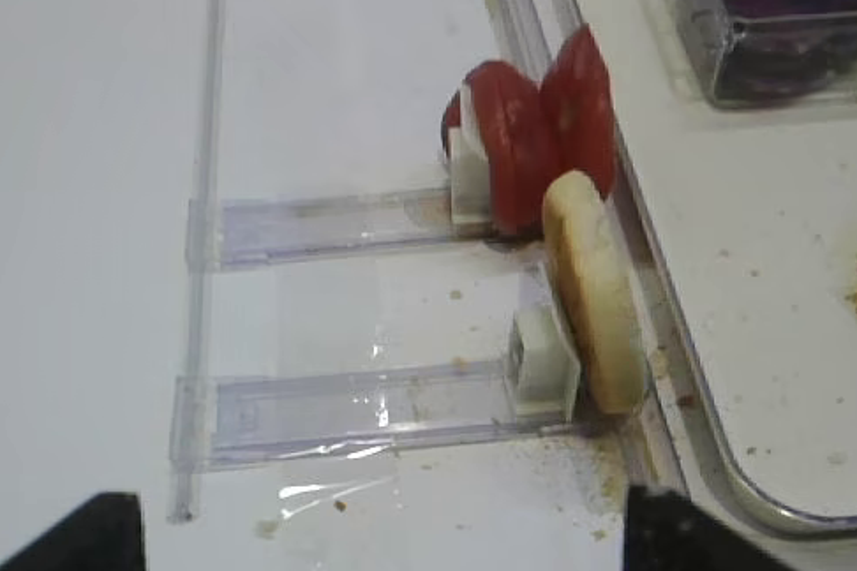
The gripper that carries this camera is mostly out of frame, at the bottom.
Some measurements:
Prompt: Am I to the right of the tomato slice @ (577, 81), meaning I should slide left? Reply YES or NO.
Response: NO

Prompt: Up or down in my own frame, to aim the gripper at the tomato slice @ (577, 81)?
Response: up

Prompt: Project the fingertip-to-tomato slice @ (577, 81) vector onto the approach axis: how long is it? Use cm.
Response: ~27.4 cm

